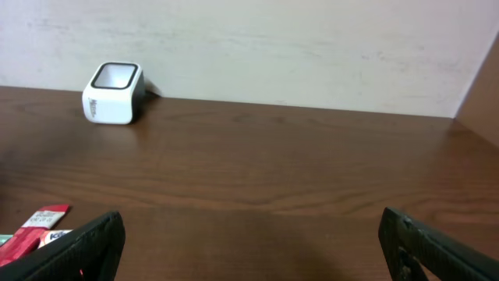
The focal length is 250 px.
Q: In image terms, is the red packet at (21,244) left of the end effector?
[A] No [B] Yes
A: B
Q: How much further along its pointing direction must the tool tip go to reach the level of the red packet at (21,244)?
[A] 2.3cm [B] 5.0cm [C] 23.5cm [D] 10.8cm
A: D
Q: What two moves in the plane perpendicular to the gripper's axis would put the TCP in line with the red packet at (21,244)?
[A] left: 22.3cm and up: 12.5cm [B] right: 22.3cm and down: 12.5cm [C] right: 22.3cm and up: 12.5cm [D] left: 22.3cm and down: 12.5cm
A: D
